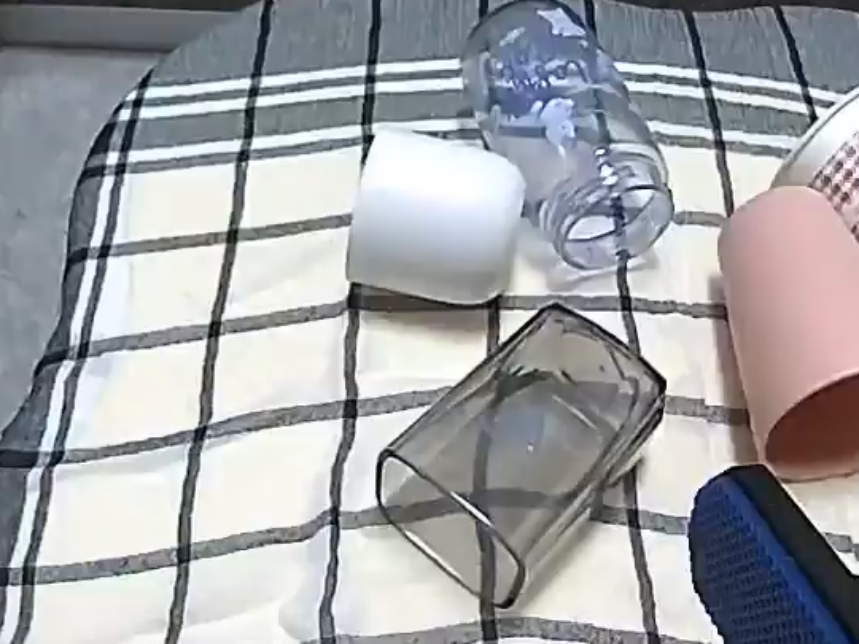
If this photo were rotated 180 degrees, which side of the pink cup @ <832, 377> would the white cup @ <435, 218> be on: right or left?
right

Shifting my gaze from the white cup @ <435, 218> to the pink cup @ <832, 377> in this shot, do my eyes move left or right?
right

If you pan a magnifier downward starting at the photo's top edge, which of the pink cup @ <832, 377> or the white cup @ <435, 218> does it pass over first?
the white cup

